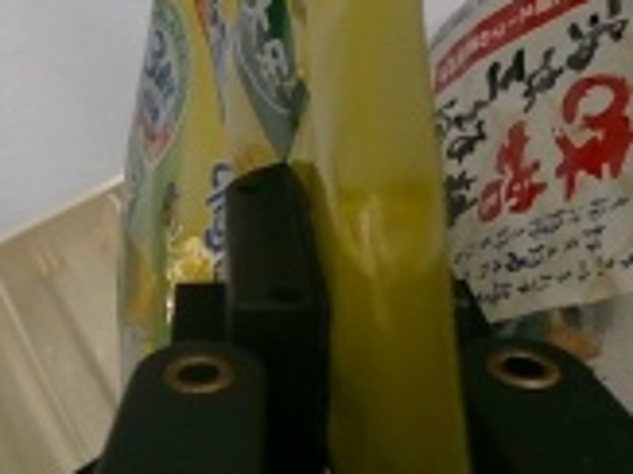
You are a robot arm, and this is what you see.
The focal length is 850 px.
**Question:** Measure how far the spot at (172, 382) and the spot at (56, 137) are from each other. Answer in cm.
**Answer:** 29.8 cm.

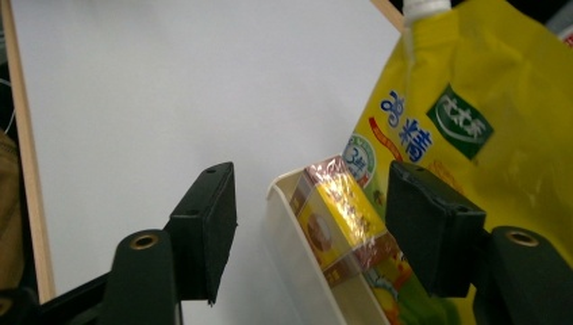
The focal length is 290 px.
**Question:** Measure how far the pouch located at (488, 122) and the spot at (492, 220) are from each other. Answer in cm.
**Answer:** 4.1 cm.

